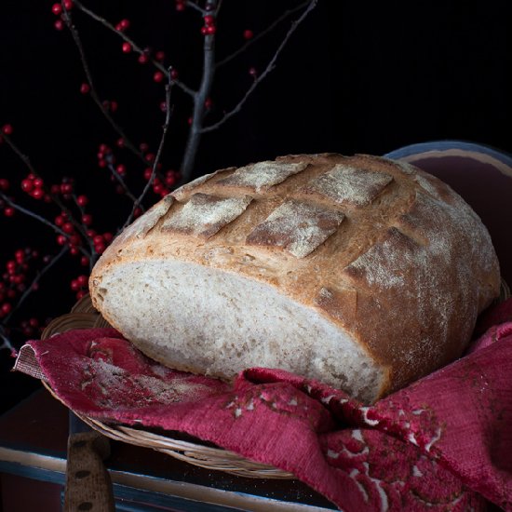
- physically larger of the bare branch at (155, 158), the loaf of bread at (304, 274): the loaf of bread
